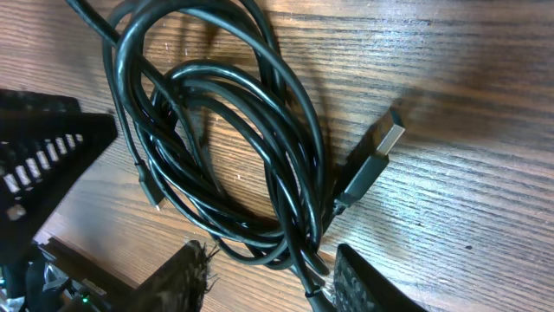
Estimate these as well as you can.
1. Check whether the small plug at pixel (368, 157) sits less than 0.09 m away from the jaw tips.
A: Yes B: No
A: Yes
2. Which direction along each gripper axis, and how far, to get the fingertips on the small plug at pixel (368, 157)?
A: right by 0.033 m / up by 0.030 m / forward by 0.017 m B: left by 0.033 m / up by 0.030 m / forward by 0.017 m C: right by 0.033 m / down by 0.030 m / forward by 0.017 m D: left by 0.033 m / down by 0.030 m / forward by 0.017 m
A: right by 0.033 m / up by 0.030 m / forward by 0.017 m
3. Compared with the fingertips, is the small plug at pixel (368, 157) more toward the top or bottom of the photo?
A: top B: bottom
A: top
